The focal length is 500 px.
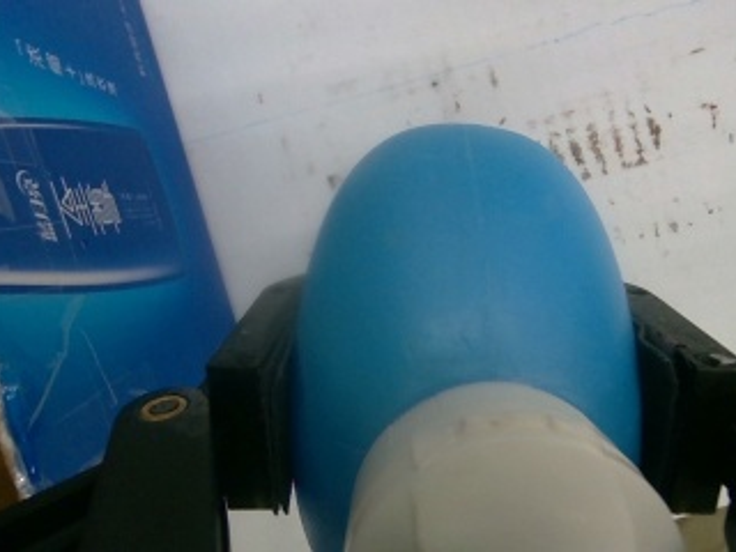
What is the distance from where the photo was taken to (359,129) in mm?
274

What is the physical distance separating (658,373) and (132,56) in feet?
0.84

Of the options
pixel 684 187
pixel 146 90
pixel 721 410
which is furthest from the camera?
pixel 684 187

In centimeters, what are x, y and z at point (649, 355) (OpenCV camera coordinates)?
(4.6, 1.3, 7.9)

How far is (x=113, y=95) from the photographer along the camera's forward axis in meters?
0.21

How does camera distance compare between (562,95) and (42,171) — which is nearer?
(42,171)

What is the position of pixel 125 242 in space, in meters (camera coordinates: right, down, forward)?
(-0.092, -0.013, 0.196)

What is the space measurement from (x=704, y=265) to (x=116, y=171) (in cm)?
30.6

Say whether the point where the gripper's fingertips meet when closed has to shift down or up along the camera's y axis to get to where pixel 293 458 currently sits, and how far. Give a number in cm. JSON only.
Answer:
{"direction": "down", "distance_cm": 2.2}

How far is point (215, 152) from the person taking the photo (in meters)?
0.28

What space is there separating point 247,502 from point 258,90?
0.24 metres

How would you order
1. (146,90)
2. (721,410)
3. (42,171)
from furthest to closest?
(146,90) > (42,171) > (721,410)

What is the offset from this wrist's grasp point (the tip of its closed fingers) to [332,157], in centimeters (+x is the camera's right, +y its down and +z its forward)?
(-3.7, -7.3, 16.4)

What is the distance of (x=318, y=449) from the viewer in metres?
0.08

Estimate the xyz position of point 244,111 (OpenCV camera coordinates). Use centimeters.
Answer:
(-6.6, -8.9, 27.5)

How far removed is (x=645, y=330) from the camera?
8.2 centimetres

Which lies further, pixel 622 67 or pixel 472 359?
pixel 622 67

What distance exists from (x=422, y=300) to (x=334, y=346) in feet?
0.05

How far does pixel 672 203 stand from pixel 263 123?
234 millimetres

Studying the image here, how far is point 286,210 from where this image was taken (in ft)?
0.93

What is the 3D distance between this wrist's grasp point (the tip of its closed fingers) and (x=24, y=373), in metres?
0.11

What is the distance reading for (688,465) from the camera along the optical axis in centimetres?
7.2

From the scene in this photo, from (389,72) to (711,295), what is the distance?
227 mm

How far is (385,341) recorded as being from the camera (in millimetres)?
73

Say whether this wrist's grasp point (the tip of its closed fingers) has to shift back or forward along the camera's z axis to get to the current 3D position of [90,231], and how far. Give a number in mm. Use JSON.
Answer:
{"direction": "forward", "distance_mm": 64}

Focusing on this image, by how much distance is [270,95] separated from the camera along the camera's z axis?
27.3cm

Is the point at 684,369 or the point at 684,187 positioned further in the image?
the point at 684,187
